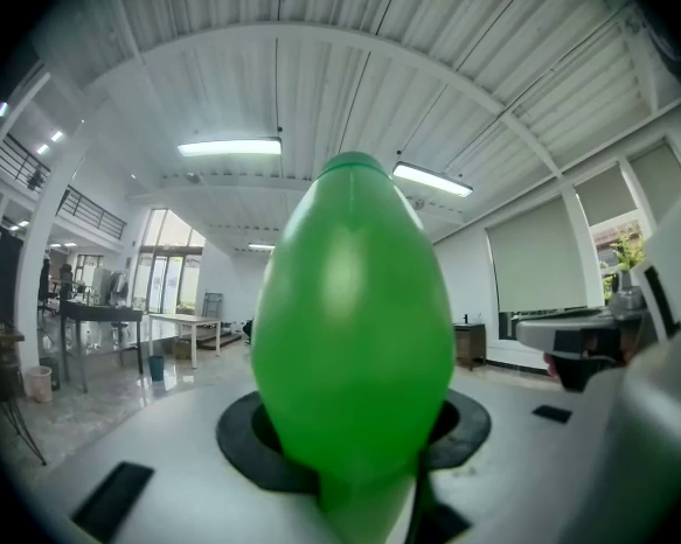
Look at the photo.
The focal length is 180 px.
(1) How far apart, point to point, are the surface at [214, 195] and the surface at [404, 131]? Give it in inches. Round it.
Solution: ~130 inches
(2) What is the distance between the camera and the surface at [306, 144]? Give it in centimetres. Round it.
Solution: ~191 centimetres
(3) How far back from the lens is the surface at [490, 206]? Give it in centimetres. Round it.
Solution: ~253 centimetres
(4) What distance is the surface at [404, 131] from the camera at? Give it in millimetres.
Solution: ~1619 millimetres
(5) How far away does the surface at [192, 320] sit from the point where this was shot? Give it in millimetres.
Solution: ~2402 millimetres
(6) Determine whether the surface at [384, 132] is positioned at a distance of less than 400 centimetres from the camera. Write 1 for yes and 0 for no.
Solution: 1
